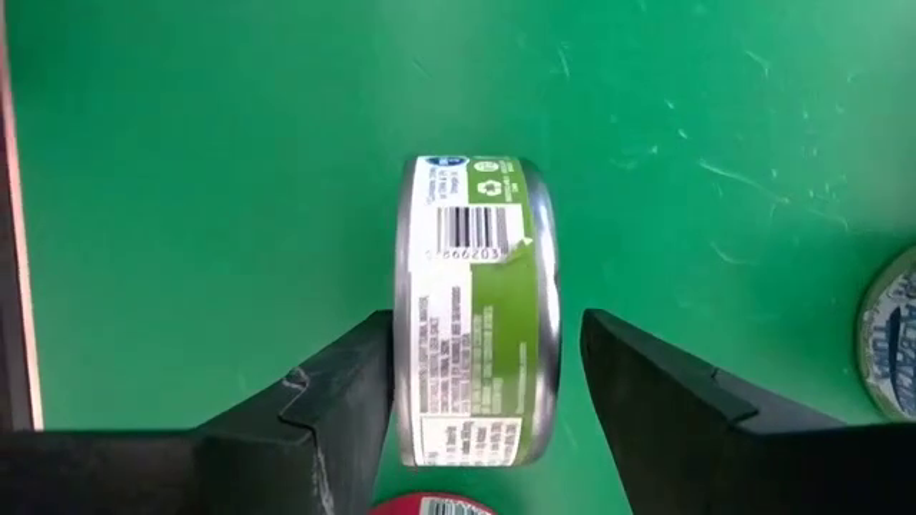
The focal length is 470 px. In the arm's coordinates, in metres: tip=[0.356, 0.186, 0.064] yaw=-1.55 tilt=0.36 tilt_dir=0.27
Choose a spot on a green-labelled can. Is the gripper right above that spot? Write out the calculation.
Green-labelled can: pixel (477, 309)
Going straight down, the gripper lands at: (500, 333)
Offset right in the picture ≈ -0.004 m
Offset up in the picture ≈ 0.008 m
Picture right, in the arm's axes = (cos(yaw), sin(yaw)) = (cos(-1.55), sin(-1.55)) = (0.021, -1.000)
Picture up, in the arm's axes = (-sin(yaw), cos(yaw)) = (1.000, 0.021)
Move = offset right · picture right + offset up · picture up = -0.004 · (0.021, -1.000) + 0.008 · (1.000, 0.021) = (0.008, 0.004) m
New position = tip + move = (0.356, 0.186) + (0.008, 0.004) = (0.364, 0.190) m
Length of the move = √(0.008² + 0.004²) = 0.009 m
Lined up (within 0.02 m)? 0.009 < 0.02, so yes
